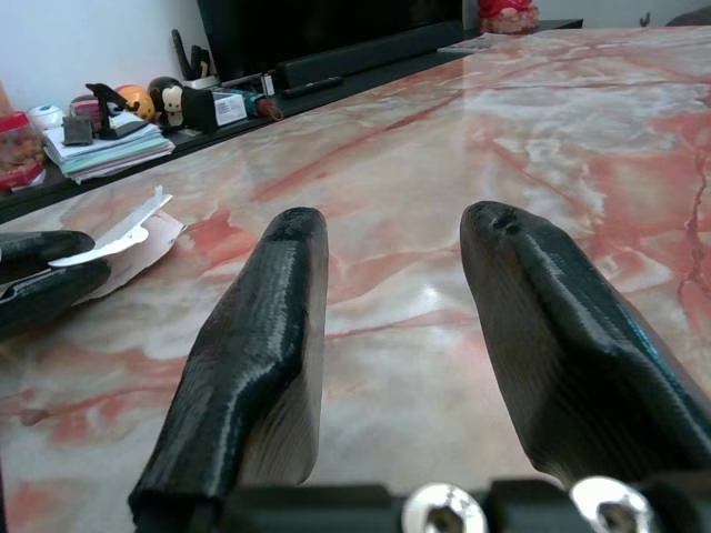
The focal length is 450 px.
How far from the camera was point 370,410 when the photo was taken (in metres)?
0.159

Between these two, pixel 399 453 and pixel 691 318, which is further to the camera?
pixel 691 318

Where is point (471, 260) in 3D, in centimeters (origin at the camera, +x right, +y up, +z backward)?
(2.5, -0.1, -9.4)

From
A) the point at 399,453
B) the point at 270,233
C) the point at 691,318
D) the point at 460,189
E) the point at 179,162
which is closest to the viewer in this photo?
the point at 270,233

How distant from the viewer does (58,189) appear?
0.950 metres

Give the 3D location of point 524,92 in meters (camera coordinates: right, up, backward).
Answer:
(0.182, 0.172, -0.467)

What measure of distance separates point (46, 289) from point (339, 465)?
0.170 metres

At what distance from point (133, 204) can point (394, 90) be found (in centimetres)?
35.1

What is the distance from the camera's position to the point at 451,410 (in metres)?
0.153

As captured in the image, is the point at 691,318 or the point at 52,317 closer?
the point at 691,318

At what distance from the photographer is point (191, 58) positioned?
51.29 inches

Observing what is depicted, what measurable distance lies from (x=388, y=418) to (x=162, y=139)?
1005 millimetres

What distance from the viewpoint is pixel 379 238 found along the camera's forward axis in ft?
0.857

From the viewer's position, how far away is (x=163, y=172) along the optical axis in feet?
1.489

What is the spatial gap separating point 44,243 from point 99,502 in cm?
14.8

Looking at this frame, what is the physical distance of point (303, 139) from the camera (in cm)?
46.2

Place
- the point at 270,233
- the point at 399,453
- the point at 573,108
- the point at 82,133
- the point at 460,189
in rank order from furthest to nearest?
1. the point at 82,133
2. the point at 573,108
3. the point at 460,189
4. the point at 399,453
5. the point at 270,233

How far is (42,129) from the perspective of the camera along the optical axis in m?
1.089

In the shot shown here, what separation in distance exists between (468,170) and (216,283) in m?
0.192

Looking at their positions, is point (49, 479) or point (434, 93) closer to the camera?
point (49, 479)

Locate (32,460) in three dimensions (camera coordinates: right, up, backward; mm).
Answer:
(-118, -76, -166)

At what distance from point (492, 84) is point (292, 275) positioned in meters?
0.520

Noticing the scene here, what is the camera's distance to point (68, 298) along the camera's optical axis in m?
0.226
